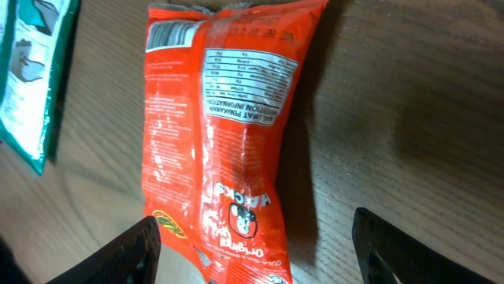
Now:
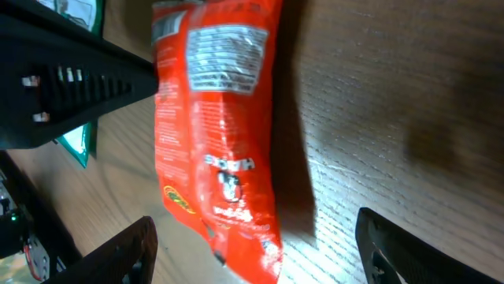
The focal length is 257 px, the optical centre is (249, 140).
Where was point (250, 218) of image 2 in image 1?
[262, 253]
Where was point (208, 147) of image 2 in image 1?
[221, 176]
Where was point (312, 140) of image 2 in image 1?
[322, 172]
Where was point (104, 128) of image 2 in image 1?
[69, 132]
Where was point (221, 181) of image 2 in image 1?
[234, 213]
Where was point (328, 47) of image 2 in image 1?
[349, 83]
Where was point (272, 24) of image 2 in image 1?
[301, 55]
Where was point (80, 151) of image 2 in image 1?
[36, 155]
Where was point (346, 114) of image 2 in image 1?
[360, 151]
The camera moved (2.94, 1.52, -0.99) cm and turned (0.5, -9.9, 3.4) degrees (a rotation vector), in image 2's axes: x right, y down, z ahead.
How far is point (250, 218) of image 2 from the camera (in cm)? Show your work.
Same point in image 1: (262, 253)
Lens distortion: small
Without the rotation = (262, 253) rotated by (-0.5, 9.9, -3.4) degrees = (315, 256)
Parallax in x = 315 - 250 = 65 px
Pixels from centre = 315 - 249 = 66 px
Depth = (focal length * move right - pixels from centre * move ahead) / parallax = (257 * 2.94 - 66 * (-0.99)) / 65 = (755.58 - (-65.34)) / 65 = 820.92 / 65 = 12.6 cm
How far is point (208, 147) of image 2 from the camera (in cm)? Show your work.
Same point in image 1: (221, 176)
Lens distortion: small
Without the rotation = (221, 176) rotated by (-0.5, 9.9, -3.4) degrees = (268, 178)
Parallax in x = 268 - 208 = 60 px
Pixels from centre = 268 - 249 = 19 px
Depth = (focal length * move right - pixels from centre * move ahead) / parallax = (257 * 2.94 - 19 * (-0.99)) / 60 = (755.58 - (-18.81)) / 60 = 774.39 / 60 = 12.9 cm
